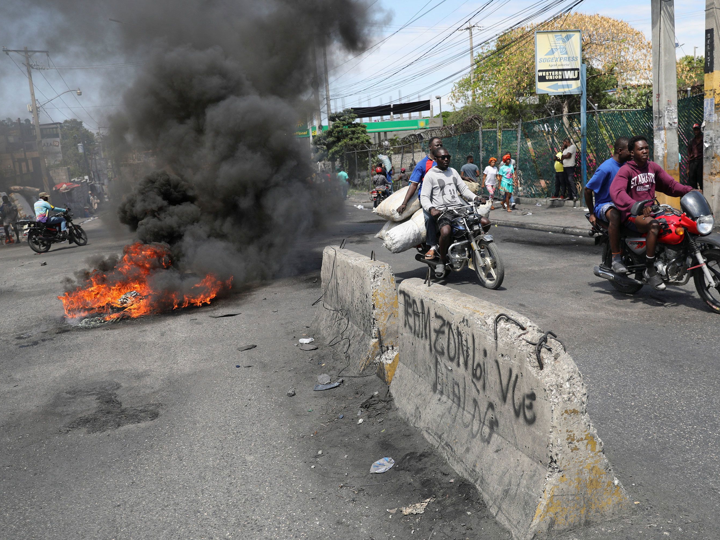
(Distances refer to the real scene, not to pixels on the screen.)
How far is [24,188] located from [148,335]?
26.4 metres

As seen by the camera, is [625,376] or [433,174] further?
[433,174]

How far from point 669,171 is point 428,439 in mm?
10343

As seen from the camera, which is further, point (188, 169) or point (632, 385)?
point (188, 169)

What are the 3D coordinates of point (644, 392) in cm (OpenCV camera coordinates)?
(197, 84, 407)

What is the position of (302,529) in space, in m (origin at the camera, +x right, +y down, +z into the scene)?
(-0.28, 1.26, 2.89)

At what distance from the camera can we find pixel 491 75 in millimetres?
34928

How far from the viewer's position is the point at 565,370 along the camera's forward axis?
2543 mm

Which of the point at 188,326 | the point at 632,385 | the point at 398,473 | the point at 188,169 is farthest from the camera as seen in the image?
the point at 188,169

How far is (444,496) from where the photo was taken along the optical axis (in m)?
2.99

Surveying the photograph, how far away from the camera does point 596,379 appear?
14.3 feet

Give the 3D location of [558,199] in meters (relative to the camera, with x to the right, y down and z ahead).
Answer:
(5.78, -2.06, 17.15)

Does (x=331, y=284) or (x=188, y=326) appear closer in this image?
(x=331, y=284)

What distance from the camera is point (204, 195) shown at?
11603 millimetres

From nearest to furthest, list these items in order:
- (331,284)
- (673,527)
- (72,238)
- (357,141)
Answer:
(673,527)
(331,284)
(72,238)
(357,141)

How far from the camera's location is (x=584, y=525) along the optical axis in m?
2.58

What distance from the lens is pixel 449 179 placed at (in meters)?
7.67

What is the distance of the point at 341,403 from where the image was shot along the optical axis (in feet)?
14.8

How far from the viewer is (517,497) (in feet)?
8.63

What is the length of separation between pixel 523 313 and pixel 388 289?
215 centimetres

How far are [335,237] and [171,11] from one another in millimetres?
6317

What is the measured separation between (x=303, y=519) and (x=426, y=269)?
21.4 ft

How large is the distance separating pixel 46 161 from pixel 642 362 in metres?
36.6
